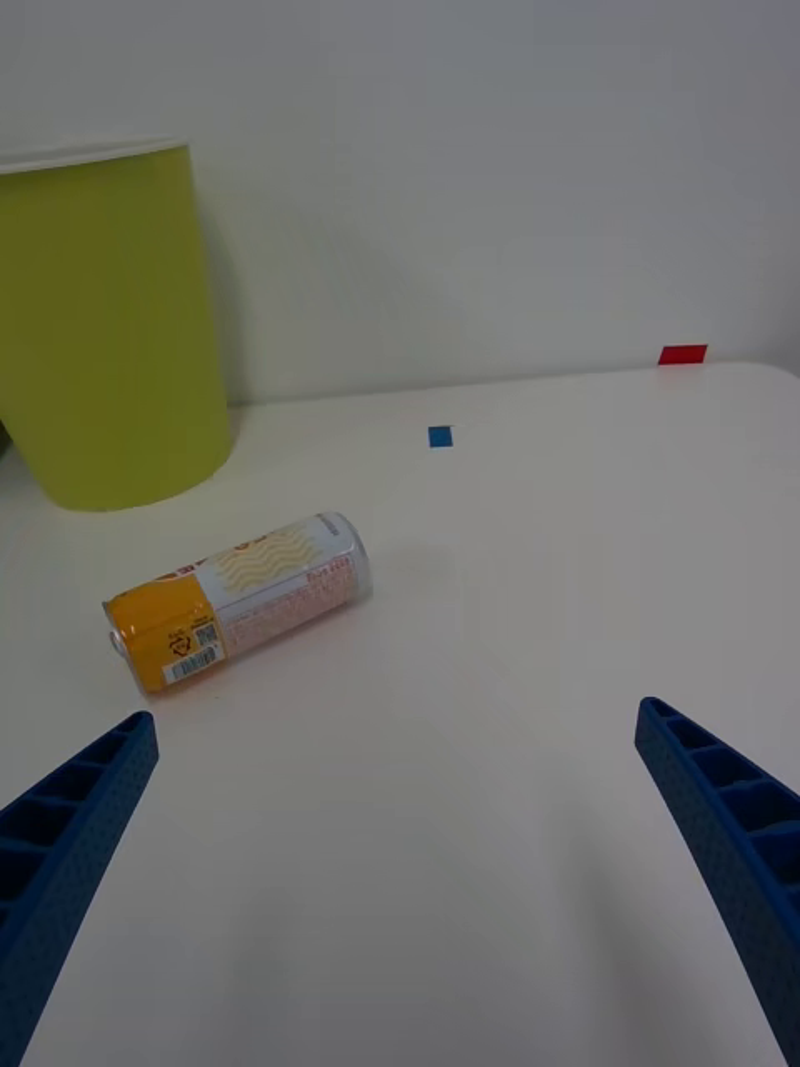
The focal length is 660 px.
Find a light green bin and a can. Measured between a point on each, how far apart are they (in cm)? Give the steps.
Light green bin: pixel (114, 327), depth ≈ 41.1 cm
Can: pixel (235, 599), depth ≈ 32.7 cm
Offset across the image ≈ 19.1 cm
Depth offset = 41.1 − 32.7 = 8.4 cm
Straight-line distance = √(offset across the image² + depth offset²) = √(19.1² + 8.4²) = 20.9 cm
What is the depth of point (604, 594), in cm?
37.3
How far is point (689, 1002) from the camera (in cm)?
20.9
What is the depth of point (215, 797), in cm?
28.5
